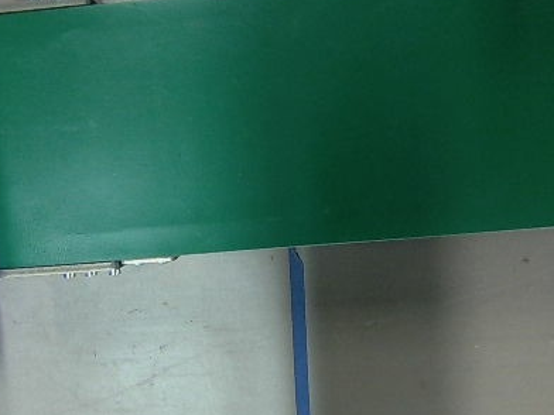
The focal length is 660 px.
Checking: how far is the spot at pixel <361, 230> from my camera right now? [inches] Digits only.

15.4

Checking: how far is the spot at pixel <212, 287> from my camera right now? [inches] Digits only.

18.3

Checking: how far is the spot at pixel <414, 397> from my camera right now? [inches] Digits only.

18.5

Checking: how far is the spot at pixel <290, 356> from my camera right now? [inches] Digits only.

18.4

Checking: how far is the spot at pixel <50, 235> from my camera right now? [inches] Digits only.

15.4

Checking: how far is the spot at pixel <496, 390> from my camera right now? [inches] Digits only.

18.4

